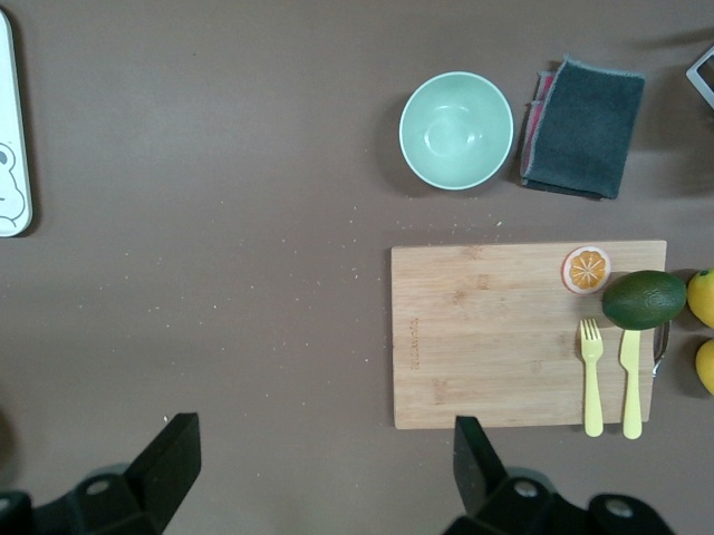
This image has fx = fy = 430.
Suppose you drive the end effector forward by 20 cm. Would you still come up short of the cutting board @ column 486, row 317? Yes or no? yes
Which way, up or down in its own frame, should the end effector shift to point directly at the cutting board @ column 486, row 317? down
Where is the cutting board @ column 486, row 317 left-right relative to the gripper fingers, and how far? right 17.0 cm
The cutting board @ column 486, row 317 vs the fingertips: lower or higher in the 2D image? higher
